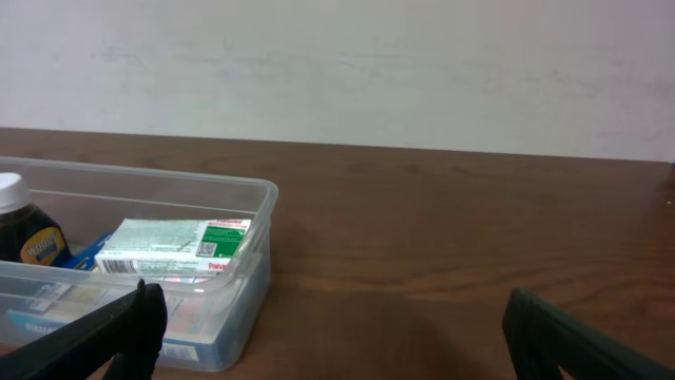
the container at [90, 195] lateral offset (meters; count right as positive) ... -0.235
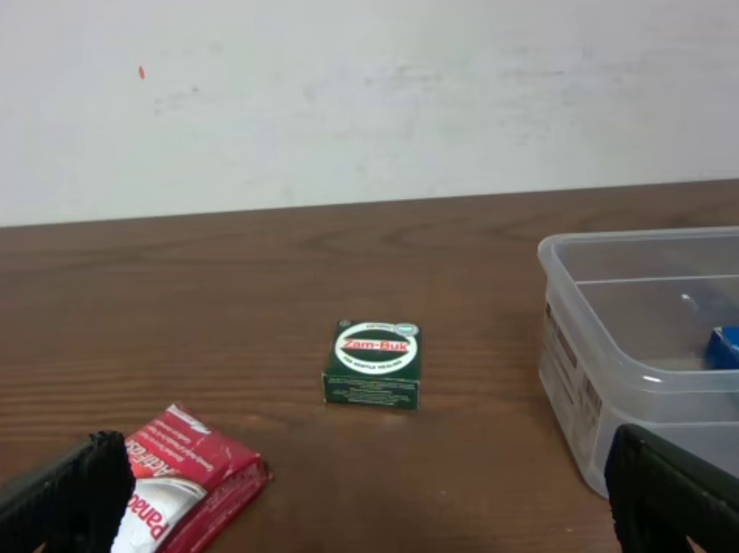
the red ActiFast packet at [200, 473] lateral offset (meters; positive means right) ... -0.077
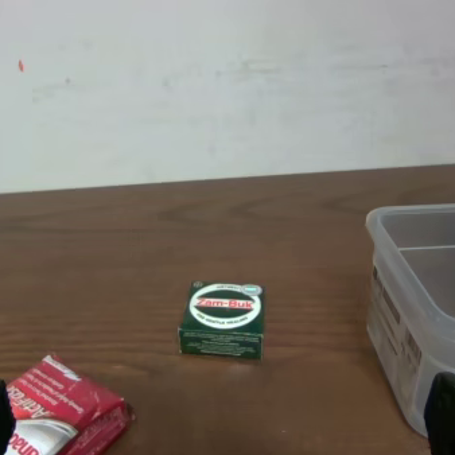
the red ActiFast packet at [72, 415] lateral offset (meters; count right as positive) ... -0.077
